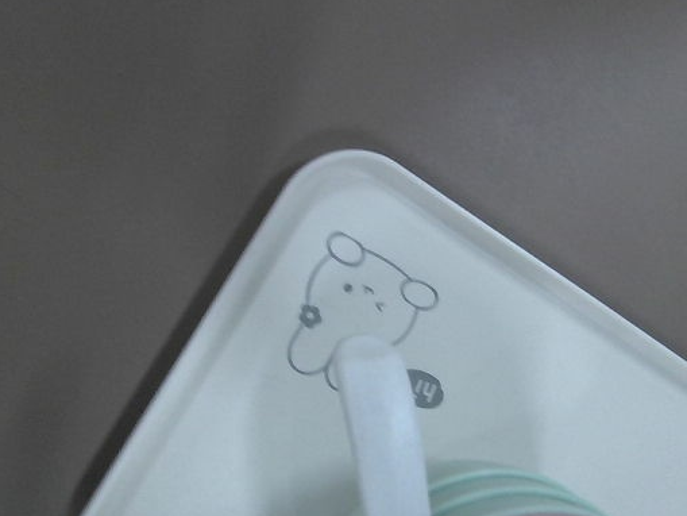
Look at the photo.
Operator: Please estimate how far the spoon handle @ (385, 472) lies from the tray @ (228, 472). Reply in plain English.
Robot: 146 millimetres
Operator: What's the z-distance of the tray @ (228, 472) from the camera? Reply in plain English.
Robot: The depth is 267 millimetres.
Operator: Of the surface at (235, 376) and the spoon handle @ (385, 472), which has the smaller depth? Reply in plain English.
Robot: The spoon handle @ (385, 472) is the nearer one.
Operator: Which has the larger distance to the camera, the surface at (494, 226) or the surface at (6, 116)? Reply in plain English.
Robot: That's the surface at (494, 226).
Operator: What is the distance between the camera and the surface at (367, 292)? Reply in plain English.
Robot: Maybe 279 millimetres.
